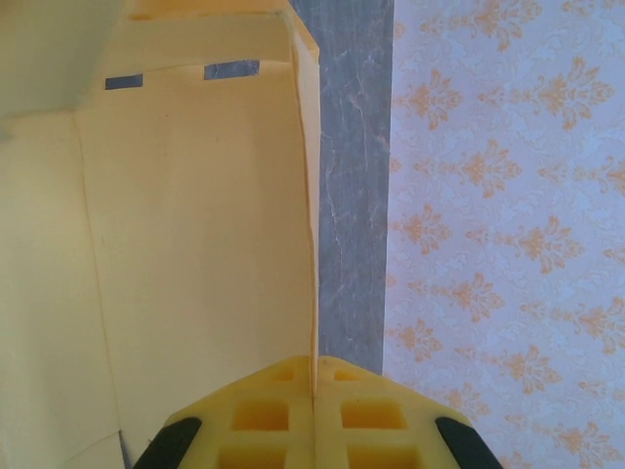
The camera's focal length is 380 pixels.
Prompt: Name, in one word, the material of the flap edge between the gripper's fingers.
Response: cardboard

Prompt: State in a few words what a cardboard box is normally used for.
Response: storing or carrying things

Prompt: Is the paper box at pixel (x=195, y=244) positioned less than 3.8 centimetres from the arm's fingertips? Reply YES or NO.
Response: NO

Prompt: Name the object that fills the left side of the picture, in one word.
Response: box

